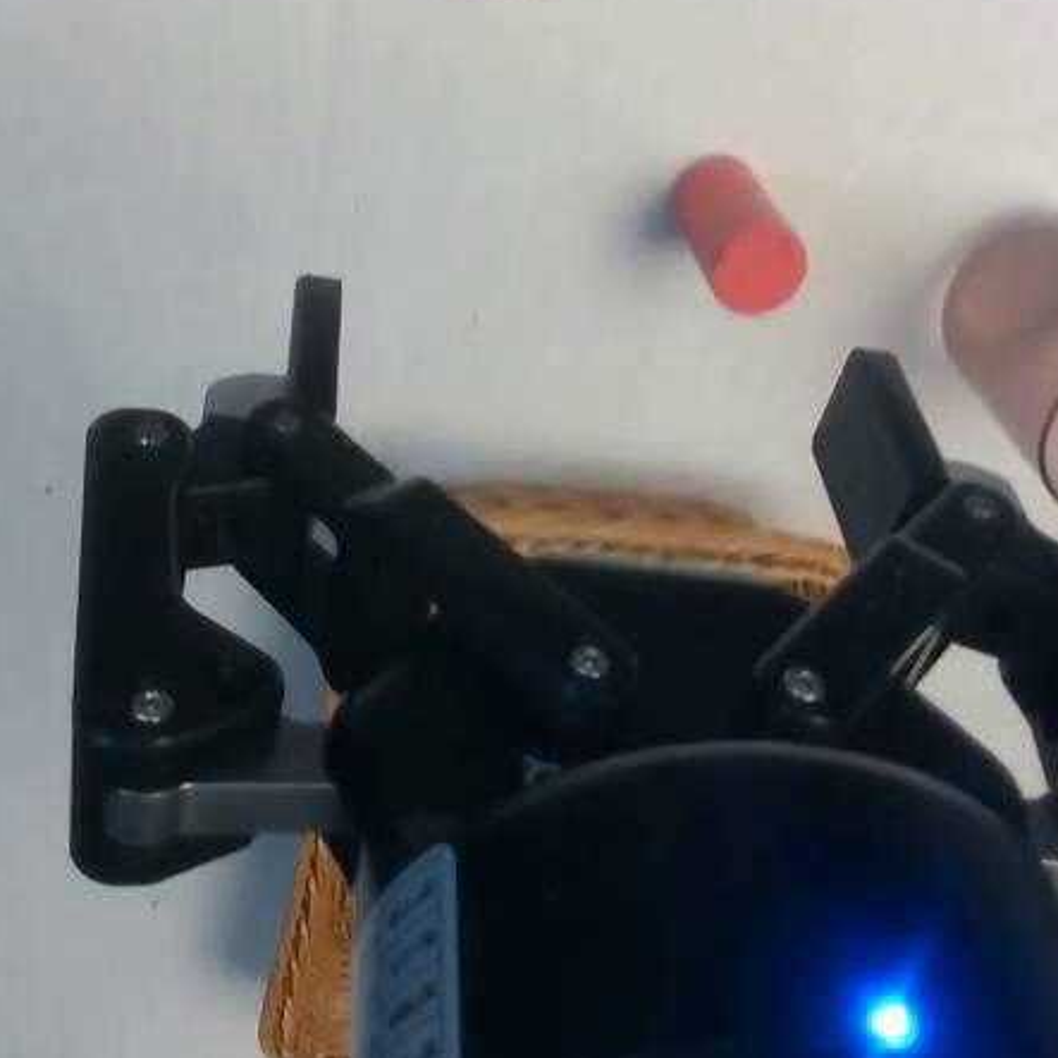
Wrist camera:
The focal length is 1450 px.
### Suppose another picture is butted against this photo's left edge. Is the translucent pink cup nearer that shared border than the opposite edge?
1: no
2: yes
1: no

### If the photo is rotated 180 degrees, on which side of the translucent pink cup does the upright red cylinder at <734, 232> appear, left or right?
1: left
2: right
2: right

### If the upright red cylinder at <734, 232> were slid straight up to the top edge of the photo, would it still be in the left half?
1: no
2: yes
1: no

